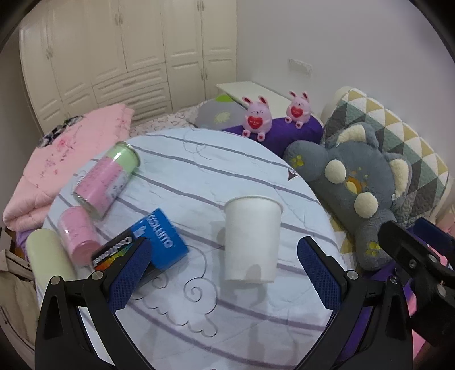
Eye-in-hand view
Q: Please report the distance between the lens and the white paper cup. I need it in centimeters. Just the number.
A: 16.3
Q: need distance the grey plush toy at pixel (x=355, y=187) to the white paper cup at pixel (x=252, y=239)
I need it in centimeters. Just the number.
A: 56.1
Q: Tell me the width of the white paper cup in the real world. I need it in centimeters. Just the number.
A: 5.8
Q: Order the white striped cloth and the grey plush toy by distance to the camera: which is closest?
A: white striped cloth
